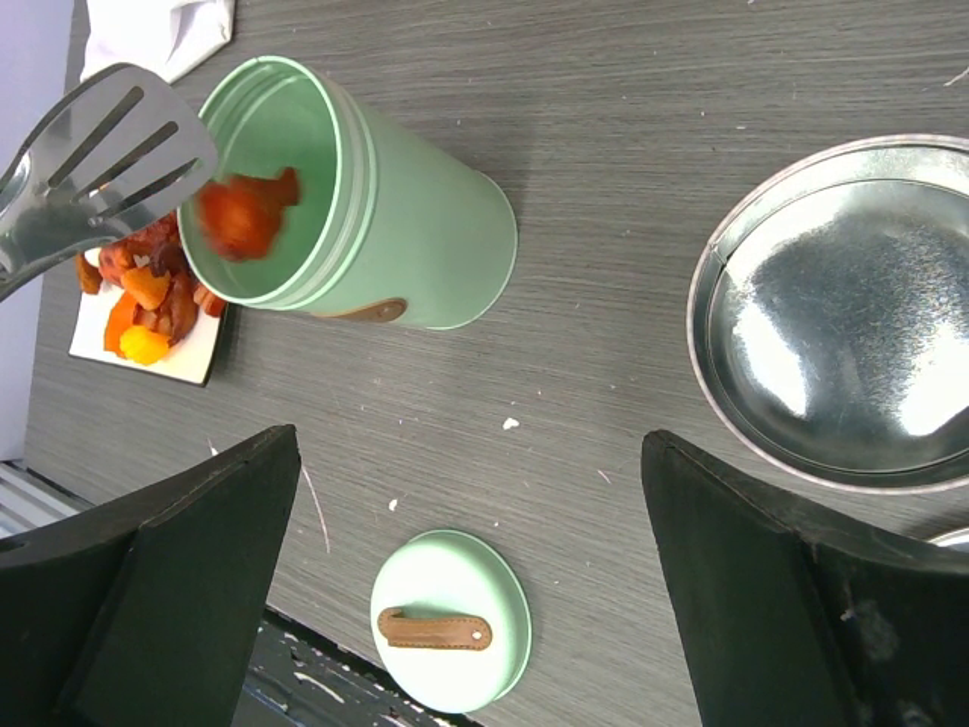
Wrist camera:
(1) To end up at the food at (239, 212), does the plate at (190, 359) have to move farther from the camera or closer to it?
Solution: closer
(2) Picture-wise, does getting the plate at (190, 359) to the food require moving it down or up?
Solution: up
(3) From the wrist camera's view, toward which side should the food be moved to get in line with the gripper?
Solution: right
(4) what sideways direction should the plate at (190, 359) move in to be centred in the image horizontally?
Solution: right
